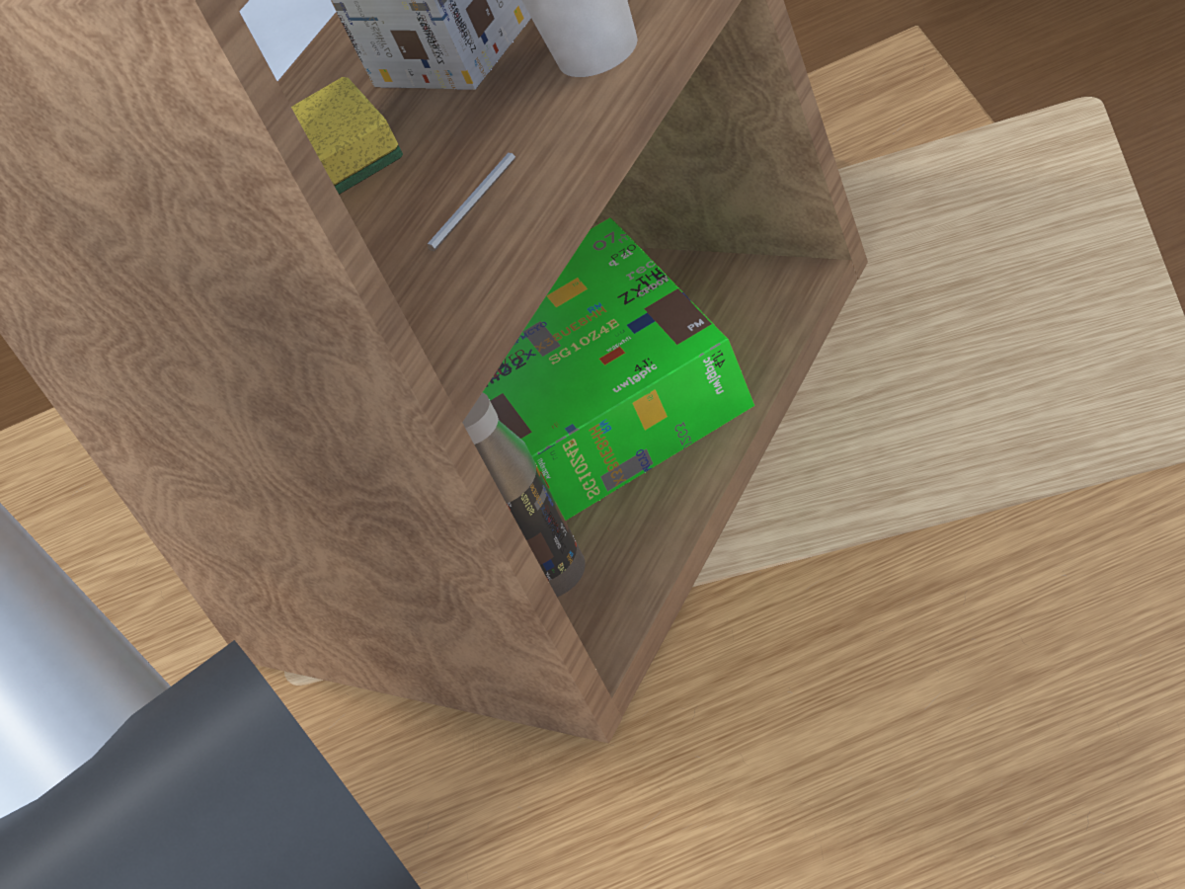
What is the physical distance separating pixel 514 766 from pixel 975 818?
263mm

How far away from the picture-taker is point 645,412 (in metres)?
1.165

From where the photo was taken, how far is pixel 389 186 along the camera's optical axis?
3.500ft

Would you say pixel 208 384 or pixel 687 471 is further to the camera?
pixel 687 471

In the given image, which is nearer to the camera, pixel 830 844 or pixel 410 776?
pixel 830 844

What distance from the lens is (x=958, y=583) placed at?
107.2 centimetres

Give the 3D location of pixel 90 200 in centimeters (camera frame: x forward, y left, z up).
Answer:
(89.8, 23.1, 11.2)

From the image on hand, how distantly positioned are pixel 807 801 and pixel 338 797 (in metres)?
0.519

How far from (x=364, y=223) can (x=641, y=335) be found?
214mm

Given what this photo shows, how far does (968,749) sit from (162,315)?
1.500ft

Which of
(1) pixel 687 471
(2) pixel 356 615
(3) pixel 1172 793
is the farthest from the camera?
(1) pixel 687 471

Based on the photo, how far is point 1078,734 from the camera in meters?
0.977

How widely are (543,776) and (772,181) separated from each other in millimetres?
414

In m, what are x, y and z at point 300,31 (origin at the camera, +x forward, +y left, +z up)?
(2.431, 0.363, 0.515)

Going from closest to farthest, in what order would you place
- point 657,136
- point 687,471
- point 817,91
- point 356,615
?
point 356,615 → point 687,471 → point 657,136 → point 817,91

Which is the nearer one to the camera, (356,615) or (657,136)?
(356,615)

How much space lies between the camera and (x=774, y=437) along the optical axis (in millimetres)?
1200

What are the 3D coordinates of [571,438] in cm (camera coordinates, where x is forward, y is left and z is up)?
(115.1, 1.3, 0.4)

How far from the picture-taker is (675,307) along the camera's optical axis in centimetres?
119.8

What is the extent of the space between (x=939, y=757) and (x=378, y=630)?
0.319 metres

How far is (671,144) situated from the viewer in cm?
126.1

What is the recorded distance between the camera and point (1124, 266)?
1200 millimetres

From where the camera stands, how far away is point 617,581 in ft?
3.720
